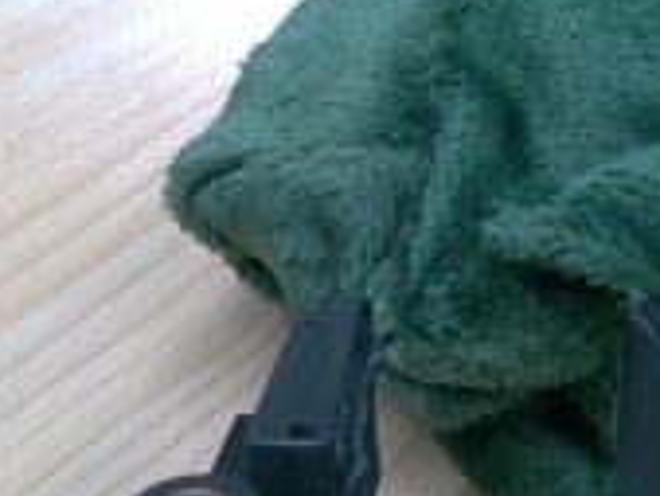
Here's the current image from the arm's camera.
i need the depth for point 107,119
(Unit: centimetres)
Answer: 21.1 centimetres.
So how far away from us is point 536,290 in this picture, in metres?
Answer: 0.106 metres.
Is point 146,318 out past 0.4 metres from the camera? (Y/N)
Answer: N.
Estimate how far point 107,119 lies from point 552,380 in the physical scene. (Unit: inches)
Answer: 5.4 inches.
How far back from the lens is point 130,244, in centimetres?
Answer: 18.7 centimetres.
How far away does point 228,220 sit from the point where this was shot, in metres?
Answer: 0.136 metres.
